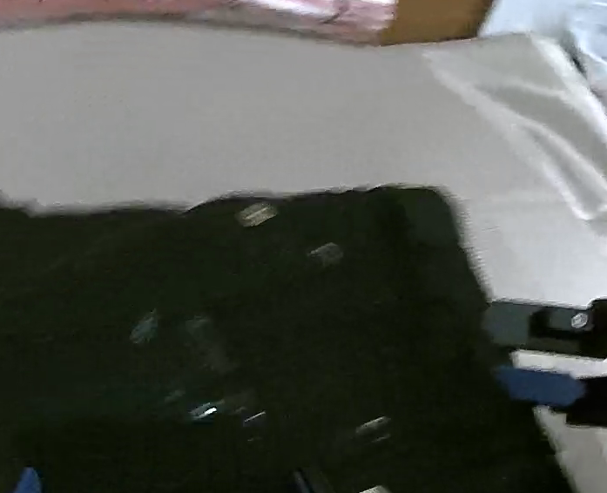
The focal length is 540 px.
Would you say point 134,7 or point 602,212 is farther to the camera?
point 602,212

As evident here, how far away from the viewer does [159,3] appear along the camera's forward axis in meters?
0.45

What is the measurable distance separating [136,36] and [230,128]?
0.15m

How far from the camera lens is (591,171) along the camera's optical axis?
0.83m

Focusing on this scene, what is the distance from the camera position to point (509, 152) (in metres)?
0.59

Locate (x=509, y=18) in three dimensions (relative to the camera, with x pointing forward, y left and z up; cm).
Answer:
(93.2, -42.2, 44.6)

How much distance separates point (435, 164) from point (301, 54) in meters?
0.18

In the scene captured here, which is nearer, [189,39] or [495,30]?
[189,39]

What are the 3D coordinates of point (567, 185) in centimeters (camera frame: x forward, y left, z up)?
(72.6, -39.6, 10.1)

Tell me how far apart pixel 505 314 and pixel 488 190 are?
0.997 feet

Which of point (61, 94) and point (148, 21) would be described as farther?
point (148, 21)

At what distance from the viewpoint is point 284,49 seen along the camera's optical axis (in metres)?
0.53

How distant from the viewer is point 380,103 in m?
0.52

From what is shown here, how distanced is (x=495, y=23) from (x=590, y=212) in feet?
1.43

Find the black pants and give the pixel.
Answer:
(211, 407)

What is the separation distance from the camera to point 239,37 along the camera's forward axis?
19.99 inches

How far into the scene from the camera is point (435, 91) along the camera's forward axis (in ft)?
2.07

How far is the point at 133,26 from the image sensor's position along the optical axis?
17.42 inches
